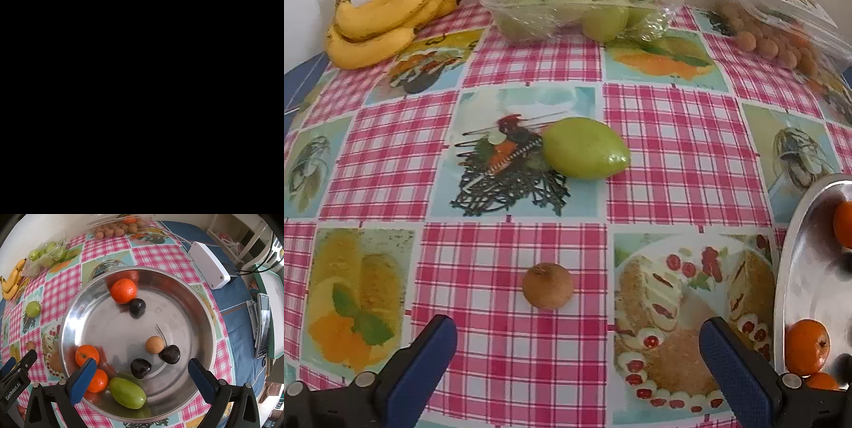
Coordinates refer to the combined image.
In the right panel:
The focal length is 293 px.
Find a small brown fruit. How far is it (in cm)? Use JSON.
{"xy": [548, 286], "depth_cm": 14.6}
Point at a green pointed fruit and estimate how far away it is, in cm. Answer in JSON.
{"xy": [585, 148], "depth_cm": 16.5}
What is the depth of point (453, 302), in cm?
16.6
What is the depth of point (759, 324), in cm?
15.7
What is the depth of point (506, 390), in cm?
14.7
